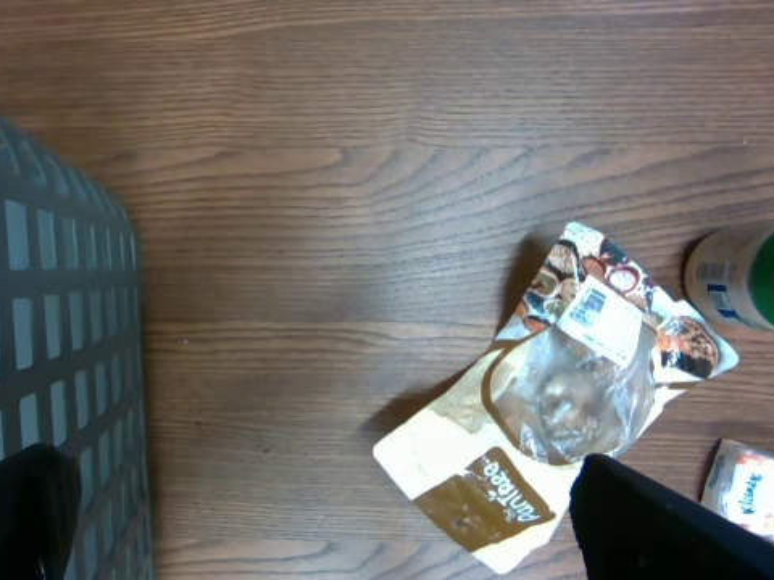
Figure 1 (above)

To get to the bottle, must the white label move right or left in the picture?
right
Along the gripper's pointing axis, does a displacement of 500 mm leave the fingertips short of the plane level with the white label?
No
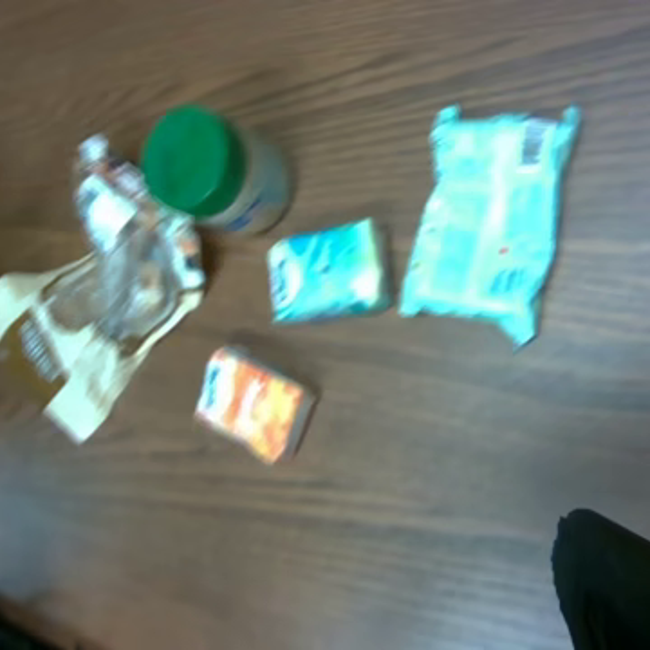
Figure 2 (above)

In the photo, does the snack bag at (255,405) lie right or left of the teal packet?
left
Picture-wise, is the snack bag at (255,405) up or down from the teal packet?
down
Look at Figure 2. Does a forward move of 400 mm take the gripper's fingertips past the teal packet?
Yes
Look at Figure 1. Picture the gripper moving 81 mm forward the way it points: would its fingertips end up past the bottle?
No
